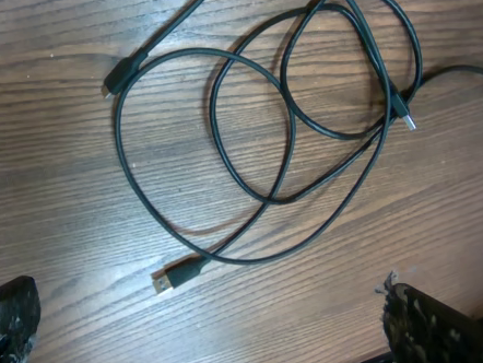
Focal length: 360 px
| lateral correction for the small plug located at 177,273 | left |
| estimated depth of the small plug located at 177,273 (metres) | 0.286 |
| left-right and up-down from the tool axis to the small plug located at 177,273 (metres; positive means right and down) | -0.031, 0.127 |
